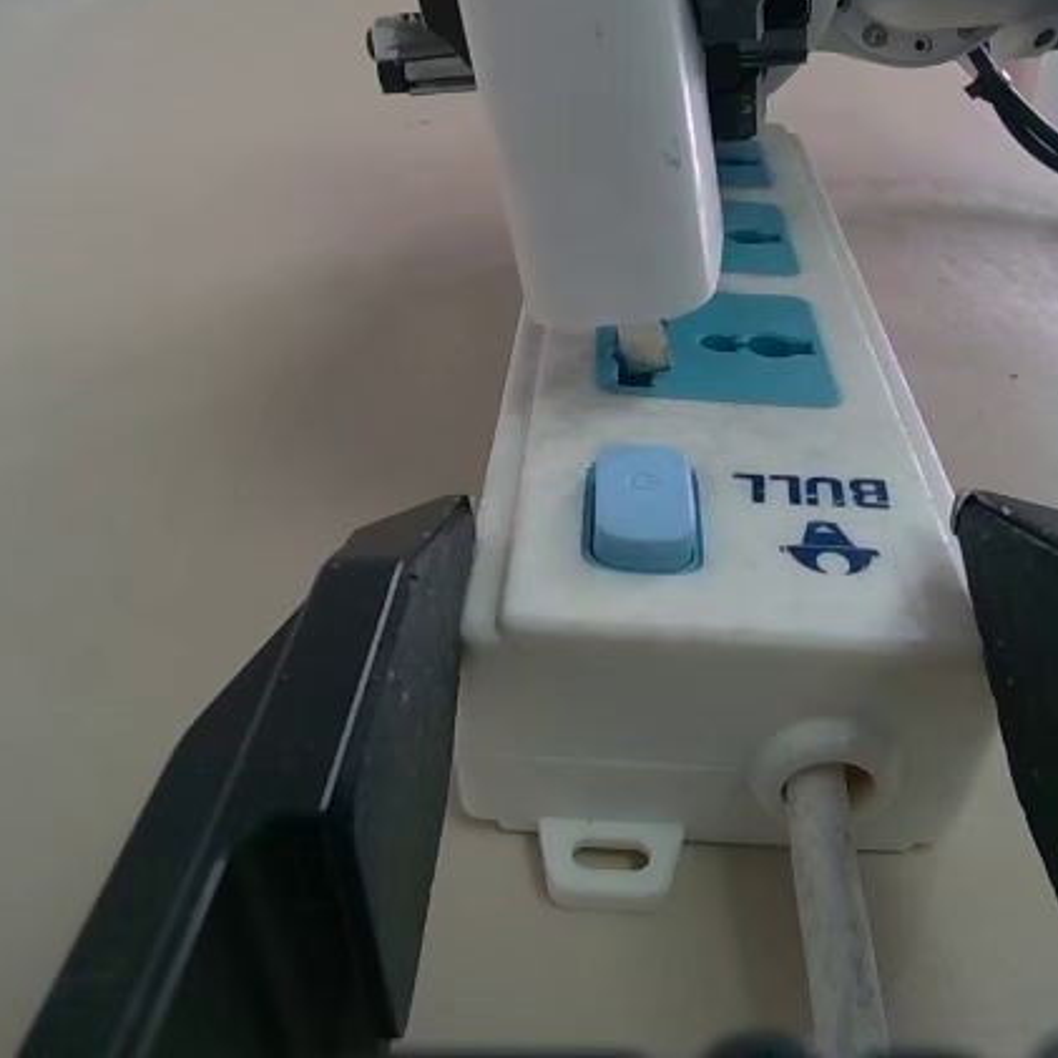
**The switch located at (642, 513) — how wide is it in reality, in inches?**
0.5 in.

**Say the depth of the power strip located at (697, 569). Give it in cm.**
10.5 cm.

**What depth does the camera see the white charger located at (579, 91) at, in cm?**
9.4 cm.

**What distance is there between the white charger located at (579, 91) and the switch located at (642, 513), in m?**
0.044 m.

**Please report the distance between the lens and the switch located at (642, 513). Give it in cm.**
10.8 cm.

